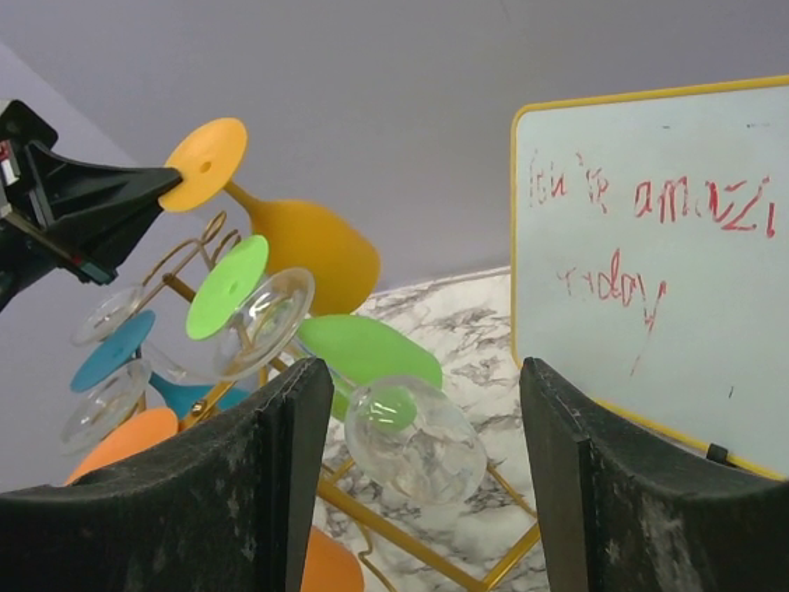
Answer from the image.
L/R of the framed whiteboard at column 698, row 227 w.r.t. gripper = right
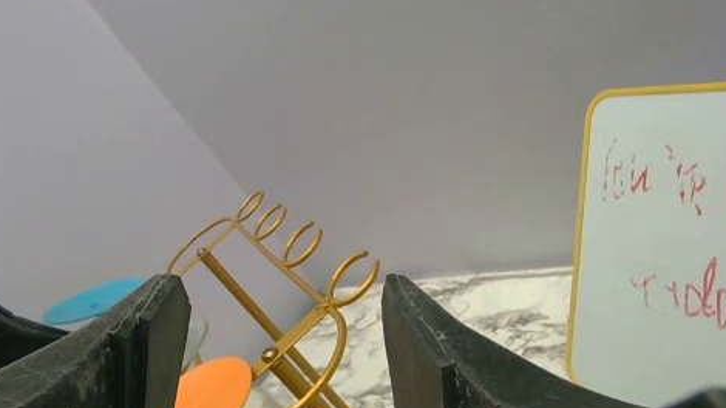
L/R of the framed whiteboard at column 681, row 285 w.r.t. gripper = right
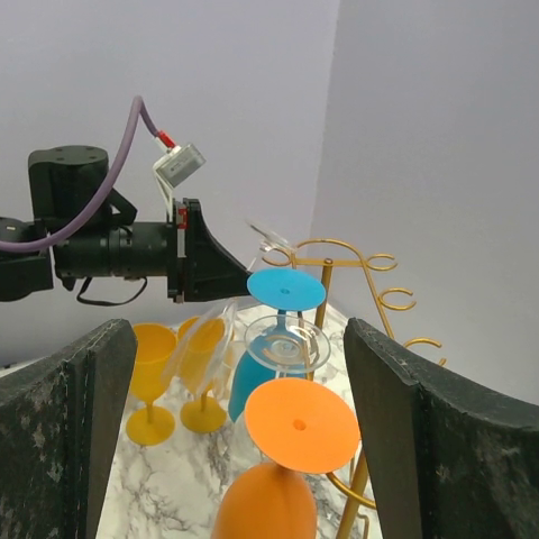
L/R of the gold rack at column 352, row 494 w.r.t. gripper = right
